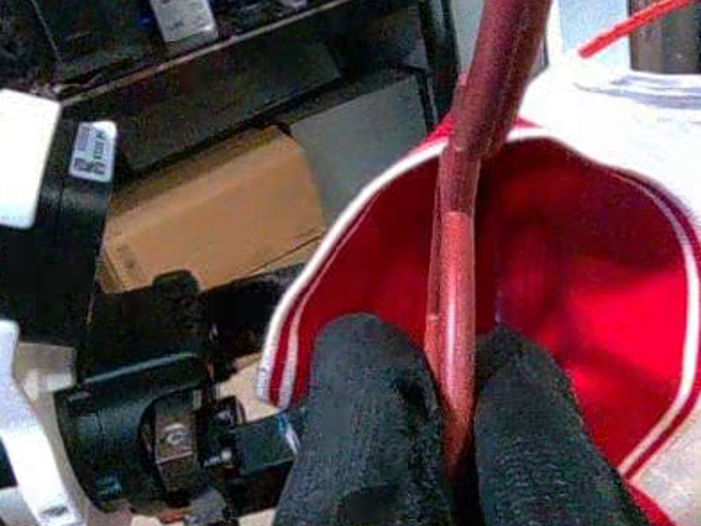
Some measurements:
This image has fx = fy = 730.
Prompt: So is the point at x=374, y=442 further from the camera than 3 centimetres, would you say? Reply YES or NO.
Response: YES

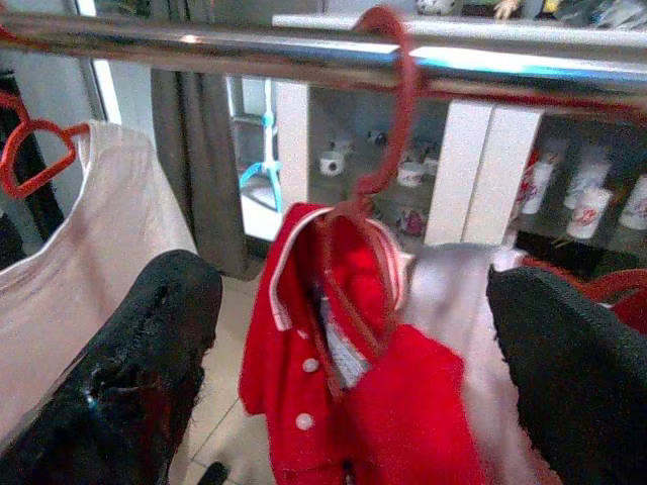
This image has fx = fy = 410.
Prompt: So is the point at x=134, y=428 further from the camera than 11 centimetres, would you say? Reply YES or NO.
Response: NO

